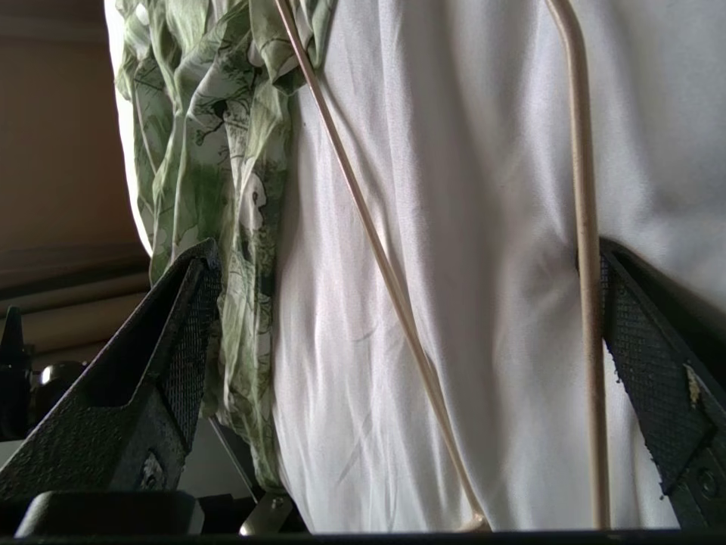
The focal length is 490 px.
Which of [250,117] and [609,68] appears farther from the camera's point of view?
[250,117]

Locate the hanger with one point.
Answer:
(375, 244)

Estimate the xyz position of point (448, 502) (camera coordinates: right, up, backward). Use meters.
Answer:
(0.031, -0.085, -0.179)

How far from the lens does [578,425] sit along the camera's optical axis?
0.124 meters

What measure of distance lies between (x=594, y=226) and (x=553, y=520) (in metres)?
0.085

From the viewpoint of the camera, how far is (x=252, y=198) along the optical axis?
276 mm

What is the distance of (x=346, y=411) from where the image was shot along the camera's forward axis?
246 millimetres

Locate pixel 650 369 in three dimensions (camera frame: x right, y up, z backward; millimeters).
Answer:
(50, -17, -84)

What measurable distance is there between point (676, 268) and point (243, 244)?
259 mm

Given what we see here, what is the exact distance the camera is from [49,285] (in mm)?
1463

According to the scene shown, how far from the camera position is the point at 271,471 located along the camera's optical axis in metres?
0.416

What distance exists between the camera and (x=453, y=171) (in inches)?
5.80

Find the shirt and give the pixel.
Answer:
(220,151)

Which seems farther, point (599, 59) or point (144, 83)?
point (144, 83)

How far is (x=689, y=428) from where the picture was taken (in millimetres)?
74

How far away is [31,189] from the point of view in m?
1.504

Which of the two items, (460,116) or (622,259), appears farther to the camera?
(460,116)

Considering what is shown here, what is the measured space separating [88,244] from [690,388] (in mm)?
1785

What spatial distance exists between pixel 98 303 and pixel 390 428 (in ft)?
5.051
